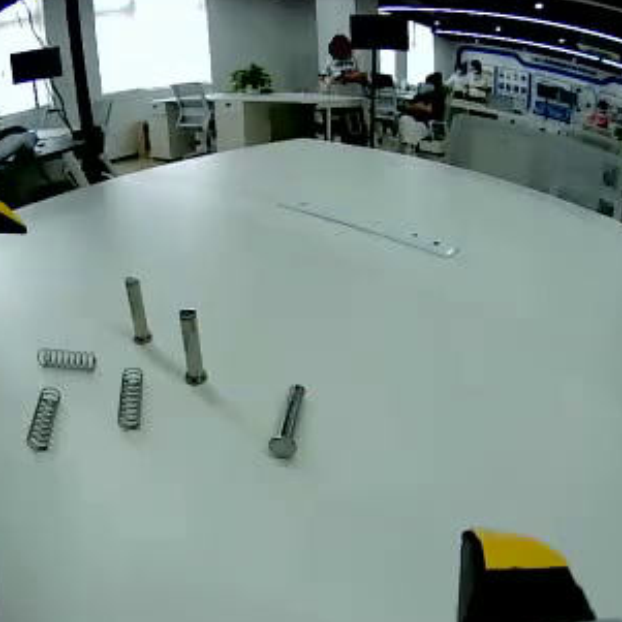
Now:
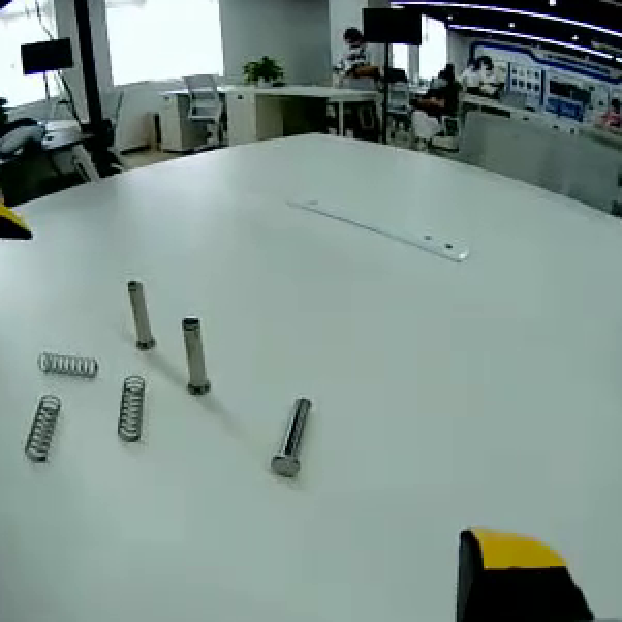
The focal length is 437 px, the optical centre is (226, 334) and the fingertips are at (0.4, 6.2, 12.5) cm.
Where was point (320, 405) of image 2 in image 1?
[314, 392]
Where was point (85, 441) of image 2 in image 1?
[85, 432]
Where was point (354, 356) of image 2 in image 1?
[347, 348]
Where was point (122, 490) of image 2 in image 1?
[123, 482]
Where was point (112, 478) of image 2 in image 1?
[112, 469]
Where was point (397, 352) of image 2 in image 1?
[389, 344]
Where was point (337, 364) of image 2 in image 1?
[330, 355]
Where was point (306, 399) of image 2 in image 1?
[301, 386]
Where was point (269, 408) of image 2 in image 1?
[265, 395]
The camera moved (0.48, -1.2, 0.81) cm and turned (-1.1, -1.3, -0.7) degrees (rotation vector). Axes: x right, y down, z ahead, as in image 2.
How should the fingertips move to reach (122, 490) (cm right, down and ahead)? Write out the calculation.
Same point in image 1: (123, 482)
Lens distortion: too large to triangulate
Estimated depth ~ 24.5 cm
Right of the camera ~ -6.2 cm
Down from the camera ~ 9.4 cm
Offset = (right, down, depth) - fingertips = (-6.2, 9.4, 24.5) - (0.4, 6.2, 12.5) = (-6.6, 3.2, 12.0) cm
Between the fingers? no
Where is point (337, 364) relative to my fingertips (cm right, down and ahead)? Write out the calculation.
Same point in image 1: (330, 355)
Lens distortion: small
Corrected for the turn = (330, 355) rotated by (1.1, 1.3, 0.7) degrees = (340, 348)
Disparity in y = 348 - 364 = -16 px
Pixels from centre = 348 - 334 = 14 px
Depth = (focal length * move down - pixels from centre * move ahead) / disparity = (437 * (-1.2) - 14 * 0.81) / (-16) = (-524.4 - 11.34) / (-16) = -535.74 / (-16) = 33.5 cm
Right of the camera ~ 8.7 cm
Down from the camera ~ 2.4 cm
Offset = (right, down, depth) - fingertips = (8.7, 2.4, 33.5) - (0.4, 6.2, 12.5) = (8.3, -3.8, 21.0) cm
Between the fingers? no
